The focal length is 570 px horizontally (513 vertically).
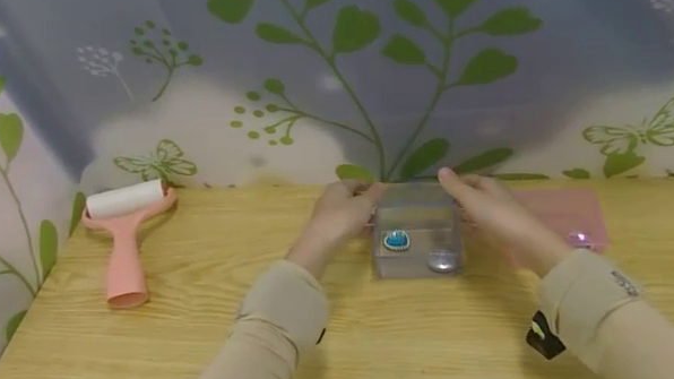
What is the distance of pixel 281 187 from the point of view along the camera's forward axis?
81.9 cm

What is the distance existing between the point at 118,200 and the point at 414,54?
0.450 m

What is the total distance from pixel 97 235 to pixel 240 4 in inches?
16.89

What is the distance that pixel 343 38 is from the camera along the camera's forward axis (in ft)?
1.877

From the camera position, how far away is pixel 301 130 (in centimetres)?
70.4

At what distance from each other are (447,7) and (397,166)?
10.55 inches

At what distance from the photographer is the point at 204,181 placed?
2.644ft

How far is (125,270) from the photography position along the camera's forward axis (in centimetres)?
68.9

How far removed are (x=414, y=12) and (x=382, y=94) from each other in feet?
0.402

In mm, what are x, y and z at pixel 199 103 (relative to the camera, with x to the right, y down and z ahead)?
(-165, -115, 685)

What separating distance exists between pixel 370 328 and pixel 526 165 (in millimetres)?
302

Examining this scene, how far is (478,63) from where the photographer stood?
0.582m

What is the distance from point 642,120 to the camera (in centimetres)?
62.3

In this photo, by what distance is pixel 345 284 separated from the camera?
667 mm

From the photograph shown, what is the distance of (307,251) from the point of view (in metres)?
0.529

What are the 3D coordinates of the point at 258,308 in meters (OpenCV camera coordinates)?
(-0.064, 0.109, 0.478)

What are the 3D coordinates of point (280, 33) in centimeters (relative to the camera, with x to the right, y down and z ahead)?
(-5.8, -17.9, 57.8)
